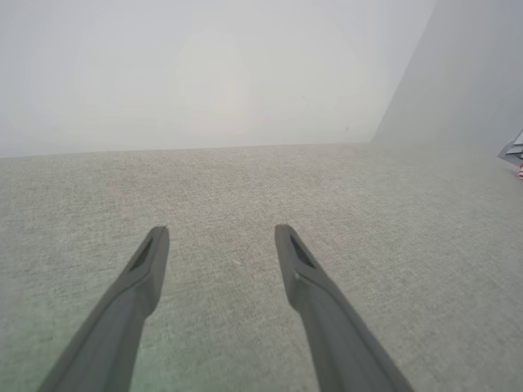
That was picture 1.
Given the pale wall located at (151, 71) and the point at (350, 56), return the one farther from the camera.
The point at (350, 56) is the farther one.
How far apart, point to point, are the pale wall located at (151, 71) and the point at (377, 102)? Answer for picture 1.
About 50.3 centimetres.
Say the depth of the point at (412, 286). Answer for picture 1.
It's roughly 16.4 centimetres from the lens.
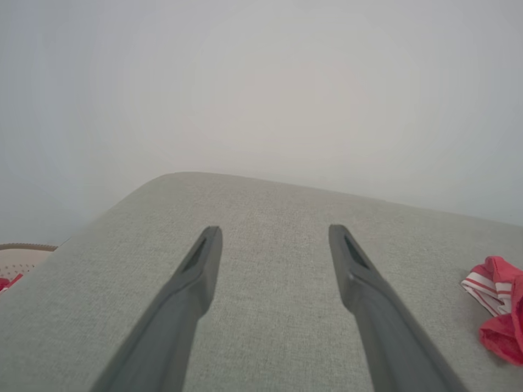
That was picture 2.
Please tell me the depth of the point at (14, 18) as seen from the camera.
Approximately 54.4 centimetres.
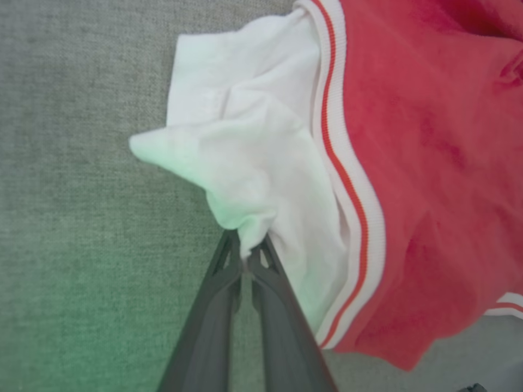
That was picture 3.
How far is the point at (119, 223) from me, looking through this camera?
It's 9.6 centimetres away.
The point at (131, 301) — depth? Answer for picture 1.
6.9 centimetres.
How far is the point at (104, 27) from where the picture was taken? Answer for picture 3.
Roughly 9.7 centimetres from the viewpoint.
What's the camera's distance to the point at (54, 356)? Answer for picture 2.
Approximately 21.9 centimetres.
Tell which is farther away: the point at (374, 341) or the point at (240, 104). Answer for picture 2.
I'd go with the point at (240, 104).
